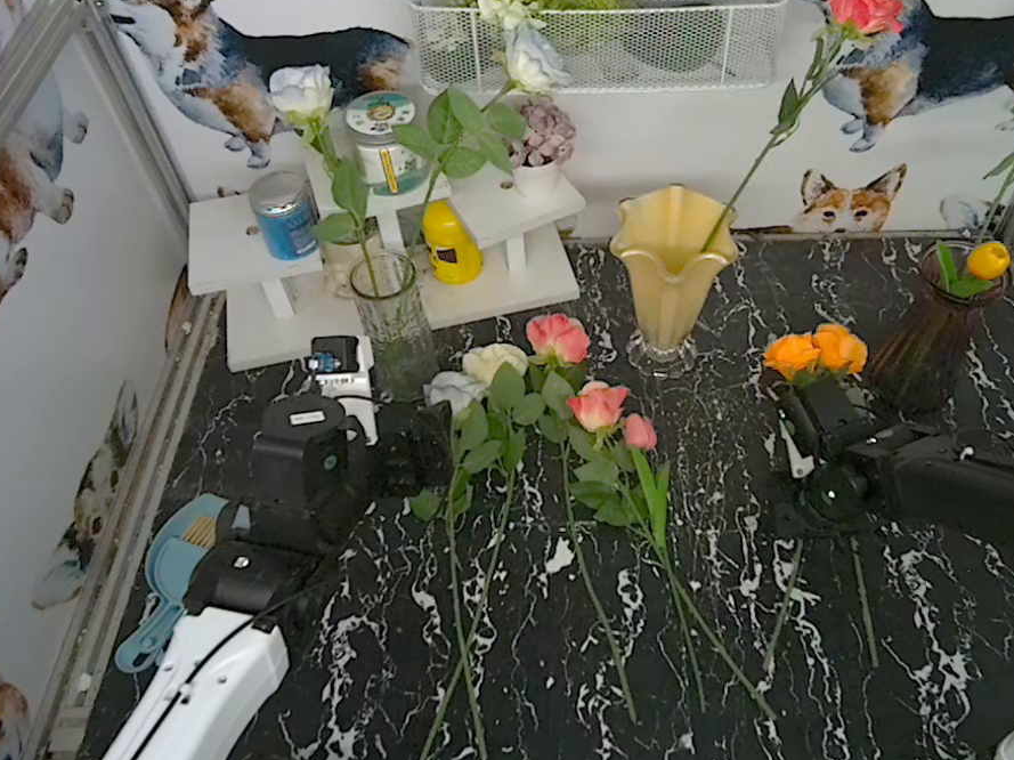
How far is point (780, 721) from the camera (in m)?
0.822
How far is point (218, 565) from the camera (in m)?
0.567
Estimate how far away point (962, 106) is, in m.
1.117
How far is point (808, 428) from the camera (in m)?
0.786
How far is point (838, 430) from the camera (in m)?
0.764
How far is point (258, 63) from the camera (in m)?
1.047
